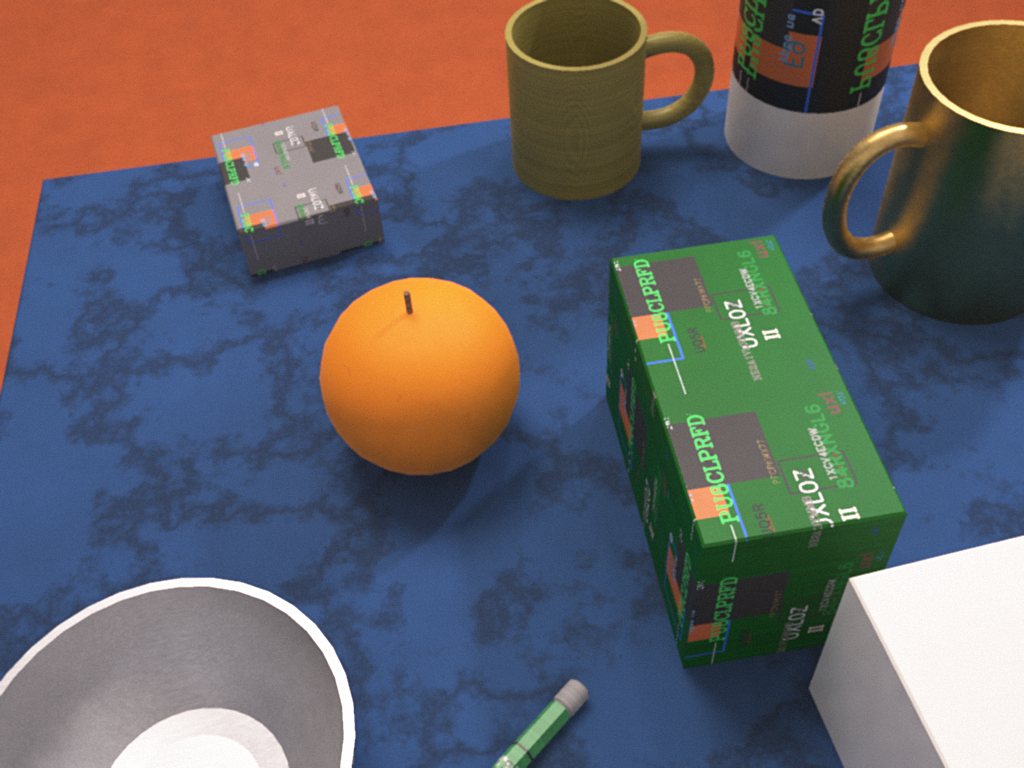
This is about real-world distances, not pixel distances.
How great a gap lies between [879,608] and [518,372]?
16.9 cm

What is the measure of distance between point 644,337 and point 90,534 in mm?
235

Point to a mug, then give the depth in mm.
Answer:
(588,105), 511 mm

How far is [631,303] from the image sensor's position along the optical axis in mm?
391

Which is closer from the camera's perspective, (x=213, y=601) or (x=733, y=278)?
(x=213, y=601)

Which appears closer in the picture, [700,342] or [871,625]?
[871,625]

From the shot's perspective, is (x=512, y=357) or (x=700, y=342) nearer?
(x=700, y=342)

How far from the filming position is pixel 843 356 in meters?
0.478

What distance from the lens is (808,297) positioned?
1.648 feet

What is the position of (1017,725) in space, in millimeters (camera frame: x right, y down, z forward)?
(135, 91, 291)

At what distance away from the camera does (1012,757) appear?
0.936 feet

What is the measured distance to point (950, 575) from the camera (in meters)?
0.321

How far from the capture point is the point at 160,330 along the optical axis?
1.667ft

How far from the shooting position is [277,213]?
515 millimetres

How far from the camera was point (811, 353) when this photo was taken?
0.372m

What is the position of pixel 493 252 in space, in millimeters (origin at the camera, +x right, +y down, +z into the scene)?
(-9, -64, 532)

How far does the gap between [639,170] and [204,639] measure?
325mm

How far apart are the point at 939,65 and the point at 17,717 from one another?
433 mm
